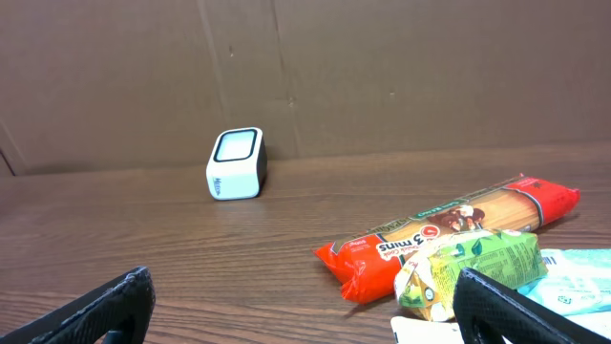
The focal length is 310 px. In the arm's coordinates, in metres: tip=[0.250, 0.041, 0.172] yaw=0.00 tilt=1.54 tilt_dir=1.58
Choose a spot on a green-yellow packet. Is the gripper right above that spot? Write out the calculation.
Green-yellow packet: at (499, 252)
Going straight down, the gripper lands: below the picture
Offset right in the picture ~ 0.153 m
Offset up in the picture ~ 0.142 m
Picture right, in the arm's axes = (cos(yaw), sin(yaw)) = (cos(0.00), sin(0.00)) = (1.000, 0.000)
Picture up, in the arm's axes = (-sin(yaw), cos(yaw)) = (0.000, 1.000)
Move = offset right * picture right + offset up * picture up = 0.153 * (1.000, 0.000) + 0.142 * (0.000, 1.000) = (0.153, 0.142) m
New position = tip + move = (0.250, 0.041) + (0.153, 0.142) = (0.403, 0.183) m
Length of the move = sqrt(0.153**2 + 0.142**2) = 0.209 m
Lined up (within 0.02 m)? 0.209 >= 0.02, so no
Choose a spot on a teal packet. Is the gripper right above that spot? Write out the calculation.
Teal packet: at (571, 290)
Going straight down, the gripper lands: below the picture
Offset right in the picture ~ 0.207 m
Offset up in the picture ~ 0.124 m
Picture right, in the arm's axes = (cos(yaw), sin(yaw)) = (cos(0.00), sin(0.00)) = (1.000, 0.000)
Picture up, in the arm's axes = (-sin(yaw), cos(yaw)) = (0.000, 1.000)
Move = offset right * picture right + offset up * picture up = 0.207 * (1.000, 0.000) + 0.124 * (0.000, 1.000) = (0.207, 0.124) m
New position = tip + move = (0.250, 0.041) + (0.207, 0.124) = (0.457, 0.165) m
Length of the move = sqrt(0.207**2 + 0.124**2) = 0.241 m
Lined up (within 0.02 m)? 0.241 >= 0.02, so no
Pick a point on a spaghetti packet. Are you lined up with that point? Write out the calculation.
Spaghetti packet: at (525, 202)
Going straight down, the gripper lands: below the picture
Offset right in the picture ~ 0.234 m
Offset up in the picture ~ 0.233 m
Picture right, in the arm's axes = (cos(yaw), sin(yaw)) = (cos(0.00), sin(0.00)) = (1.000, 0.000)
Picture up, in the arm's axes = (-sin(yaw), cos(yaw)) = (0.000, 1.000)
Move = offset right * picture right + offset up * picture up = 0.234 * (1.000, 0.000) + 0.233 * (0.000, 1.000) = (0.234, 0.233) m
New position = tip + move = (0.250, 0.041) + (0.234, 0.233) = (0.484, 0.274) m
Length of the move = sqrt(0.234**2 + 0.233**2) = 0.330 m
Lined up (within 0.02 m)? 0.330 >= 0.02, so no
